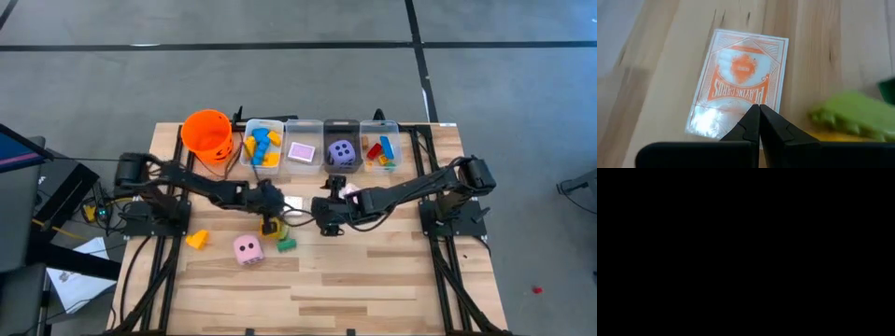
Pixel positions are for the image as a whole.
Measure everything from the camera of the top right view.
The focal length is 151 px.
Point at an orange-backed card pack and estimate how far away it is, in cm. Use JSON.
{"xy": [741, 89], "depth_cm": 13.4}
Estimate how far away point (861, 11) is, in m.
0.149
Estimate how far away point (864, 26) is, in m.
0.144
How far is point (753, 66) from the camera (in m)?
0.139
